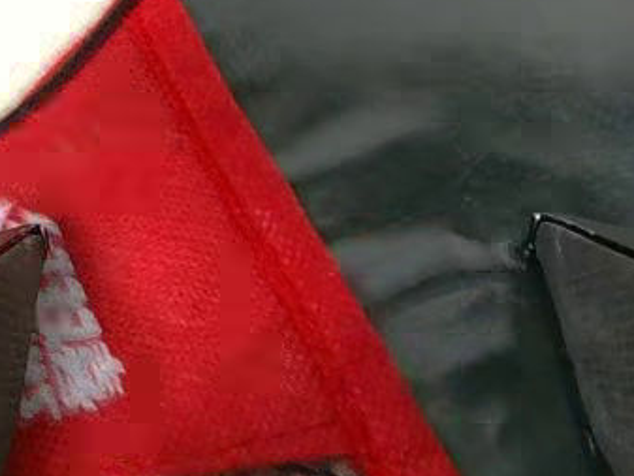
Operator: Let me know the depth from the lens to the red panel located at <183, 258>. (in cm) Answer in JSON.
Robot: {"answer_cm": 10.6}
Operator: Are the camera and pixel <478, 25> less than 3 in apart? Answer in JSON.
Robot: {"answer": false}
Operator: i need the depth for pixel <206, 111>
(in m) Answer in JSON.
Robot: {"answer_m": 0.112}
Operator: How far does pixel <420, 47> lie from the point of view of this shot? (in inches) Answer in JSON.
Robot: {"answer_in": 4.7}
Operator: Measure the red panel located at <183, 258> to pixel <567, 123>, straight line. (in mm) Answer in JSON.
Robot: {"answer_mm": 61}
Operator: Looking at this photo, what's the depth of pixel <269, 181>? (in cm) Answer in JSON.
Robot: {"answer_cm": 10.7}
